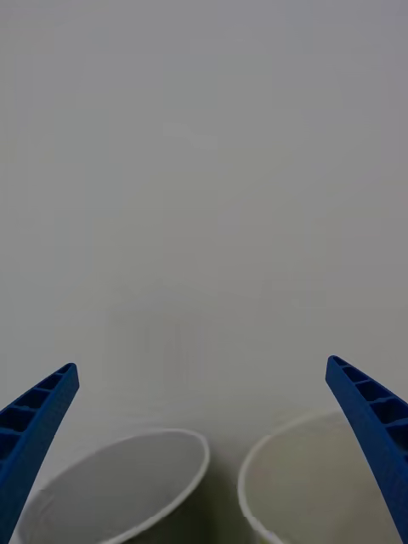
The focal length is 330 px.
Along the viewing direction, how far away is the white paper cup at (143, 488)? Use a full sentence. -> The white paper cup at (143, 488) is at a depth of 389 mm.
